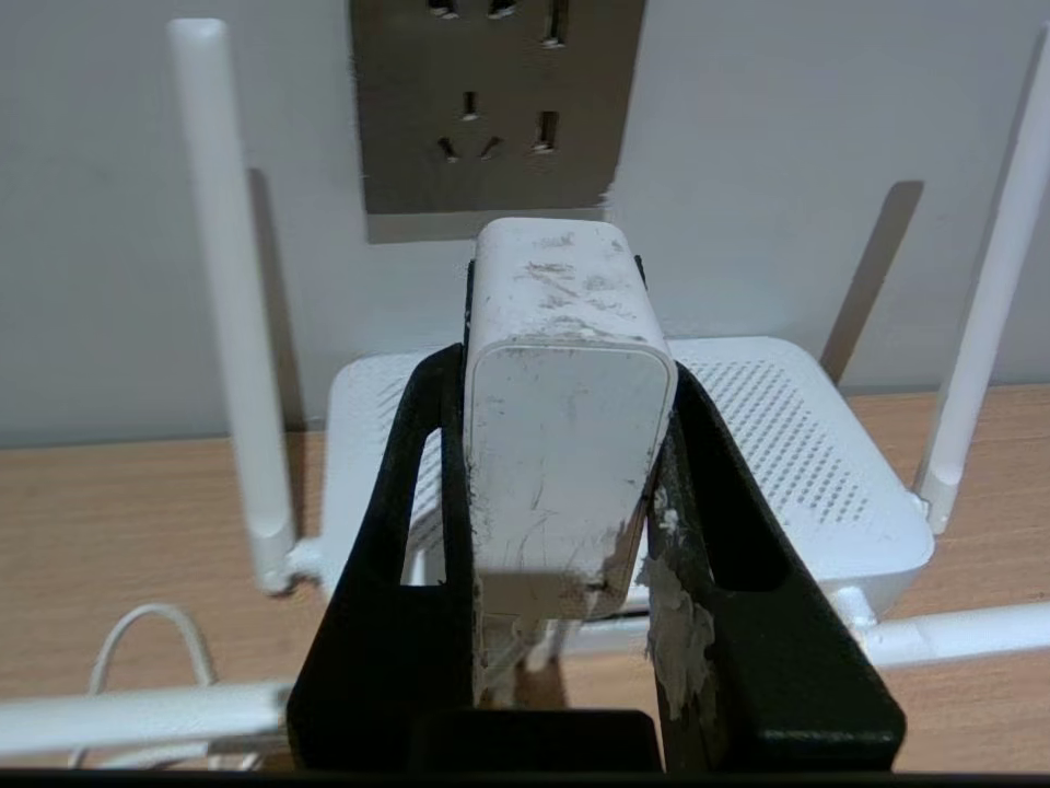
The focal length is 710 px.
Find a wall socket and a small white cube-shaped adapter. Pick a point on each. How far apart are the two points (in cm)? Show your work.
Wall socket: pixel (494, 78), depth ≈ 22.5 cm
Small white cube-shaped adapter: pixel (568, 370), depth ≈ 9.5 cm
Difference in the image plane ≈ 9.9 cm
Depth difference = 22.5 - 9.5 = 13.0 cm
Total distance = sqrt(difference in the image plane^2 + depth difference^2) = sqrt(9.9^2 + 13.0^2) = 16.3 cm
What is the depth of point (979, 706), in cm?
22.1
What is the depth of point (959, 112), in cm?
27.2
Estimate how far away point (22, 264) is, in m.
0.253
